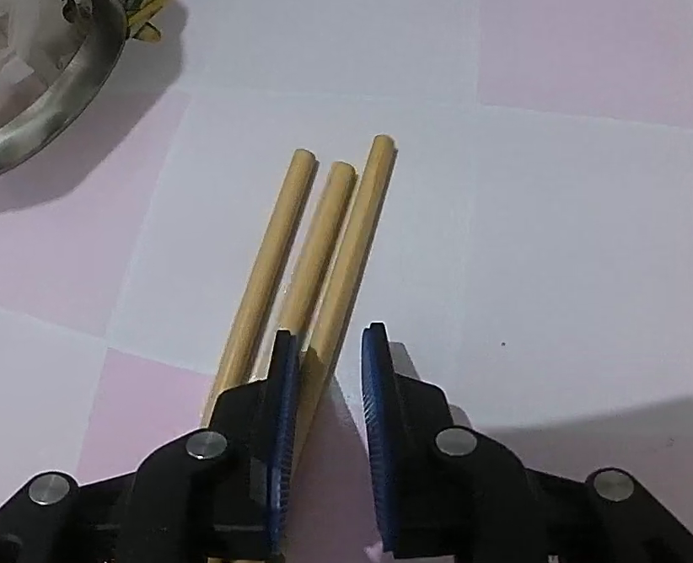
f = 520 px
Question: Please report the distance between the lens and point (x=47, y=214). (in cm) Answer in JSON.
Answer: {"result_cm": 16.9}

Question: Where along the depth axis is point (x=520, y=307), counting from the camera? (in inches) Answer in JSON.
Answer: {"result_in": 5.4}

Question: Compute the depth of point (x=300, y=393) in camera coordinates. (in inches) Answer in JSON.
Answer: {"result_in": 5.3}

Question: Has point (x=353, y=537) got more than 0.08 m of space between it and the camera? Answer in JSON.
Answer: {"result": true}

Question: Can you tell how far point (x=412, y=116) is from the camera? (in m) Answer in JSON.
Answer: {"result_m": 0.162}

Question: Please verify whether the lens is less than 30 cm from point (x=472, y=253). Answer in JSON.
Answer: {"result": true}

